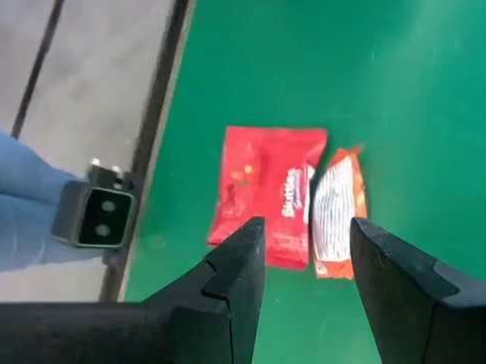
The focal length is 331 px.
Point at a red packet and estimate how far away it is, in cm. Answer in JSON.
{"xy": [264, 195], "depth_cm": 22.0}
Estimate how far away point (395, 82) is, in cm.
22.2
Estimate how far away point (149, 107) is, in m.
0.29
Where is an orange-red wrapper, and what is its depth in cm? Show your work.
Position in the image: (332, 213)
Endpoints: (339, 149), (339, 278)
Apparent span = 278 - 149 = 129 px
Actual span: about 8.4 cm
Distance = focal length * actual span / apparent span = 331 * 8.4 / 129 = 21.6 cm
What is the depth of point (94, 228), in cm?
23.5
